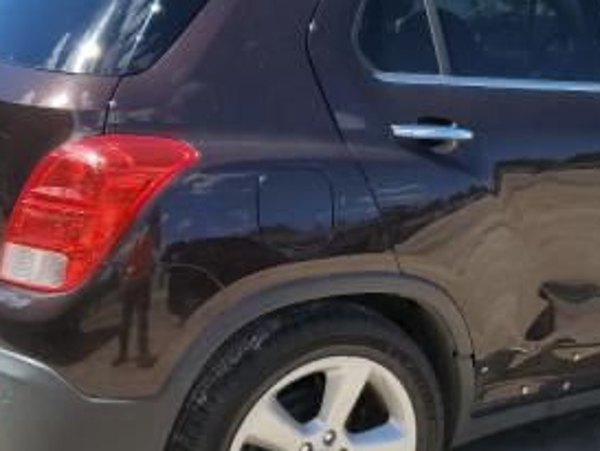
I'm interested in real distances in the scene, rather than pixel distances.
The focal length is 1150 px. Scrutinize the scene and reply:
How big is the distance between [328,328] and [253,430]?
31cm

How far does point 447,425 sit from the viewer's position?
3285mm

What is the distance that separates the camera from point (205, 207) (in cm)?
267

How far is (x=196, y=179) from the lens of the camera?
105 inches

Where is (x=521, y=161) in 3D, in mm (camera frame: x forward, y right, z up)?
(3114, 606, 175)

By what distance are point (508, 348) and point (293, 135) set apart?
3.05ft

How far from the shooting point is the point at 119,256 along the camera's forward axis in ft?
8.62

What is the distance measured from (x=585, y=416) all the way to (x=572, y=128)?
138 centimetres

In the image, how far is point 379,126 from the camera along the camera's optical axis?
2913mm

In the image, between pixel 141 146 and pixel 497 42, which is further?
pixel 497 42

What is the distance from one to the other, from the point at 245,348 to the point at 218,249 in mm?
266

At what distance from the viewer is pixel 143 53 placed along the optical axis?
2771 mm

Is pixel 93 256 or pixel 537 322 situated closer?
pixel 93 256

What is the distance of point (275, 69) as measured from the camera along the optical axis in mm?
2835

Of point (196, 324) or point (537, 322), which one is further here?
point (537, 322)

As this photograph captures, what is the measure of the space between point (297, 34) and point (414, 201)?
1.67 ft

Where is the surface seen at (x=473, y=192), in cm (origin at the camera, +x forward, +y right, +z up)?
(302, 46, 9)

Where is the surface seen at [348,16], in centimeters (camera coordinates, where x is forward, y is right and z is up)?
(295, 12, 53)

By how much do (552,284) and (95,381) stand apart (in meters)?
1.31

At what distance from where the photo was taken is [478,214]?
3.04 metres

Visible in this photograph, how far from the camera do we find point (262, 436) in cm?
288
